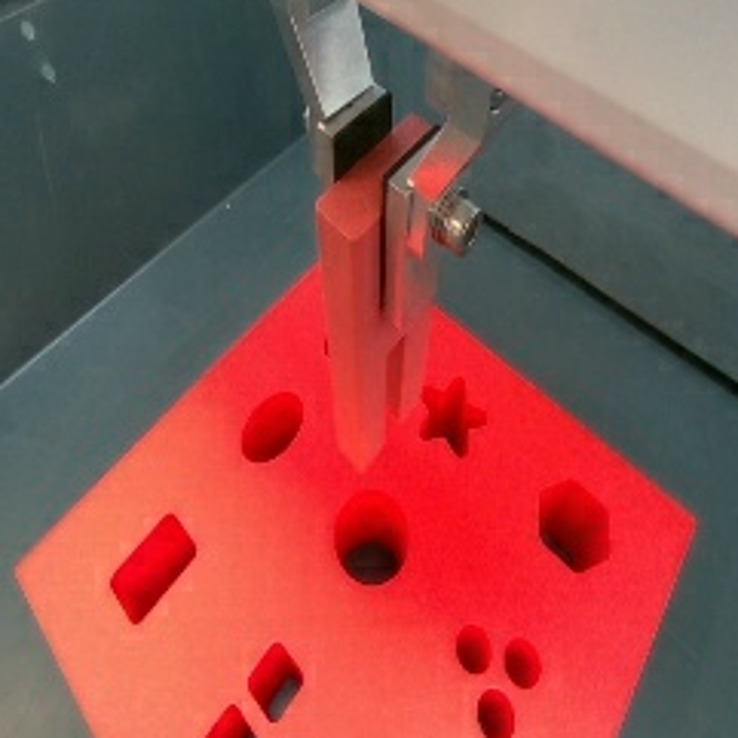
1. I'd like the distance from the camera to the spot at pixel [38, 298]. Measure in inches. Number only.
12.9
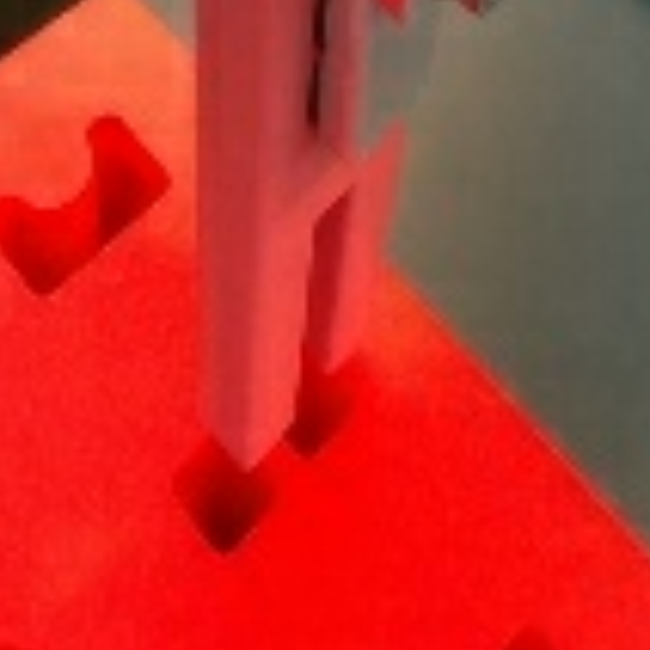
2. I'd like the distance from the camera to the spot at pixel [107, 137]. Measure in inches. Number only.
9.8
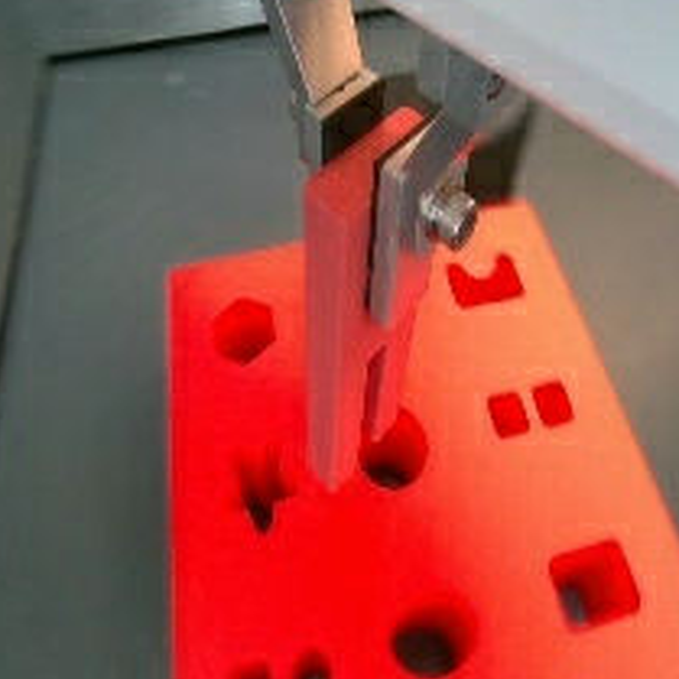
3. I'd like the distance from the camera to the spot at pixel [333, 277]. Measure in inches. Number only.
5.1
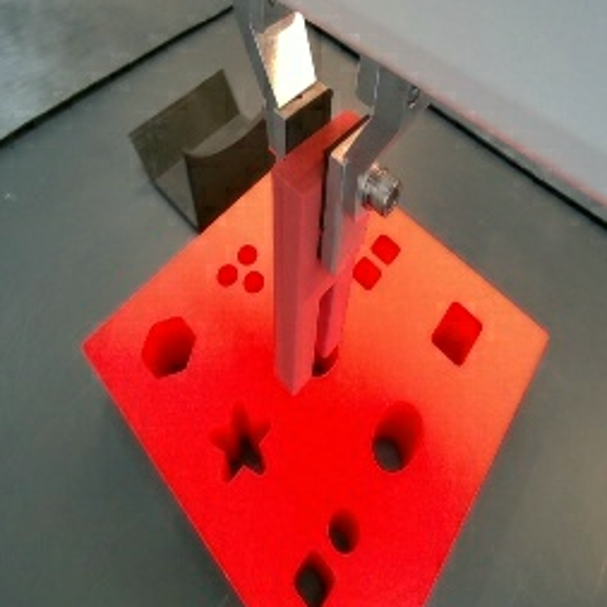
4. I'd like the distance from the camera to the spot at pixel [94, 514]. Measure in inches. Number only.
9.7
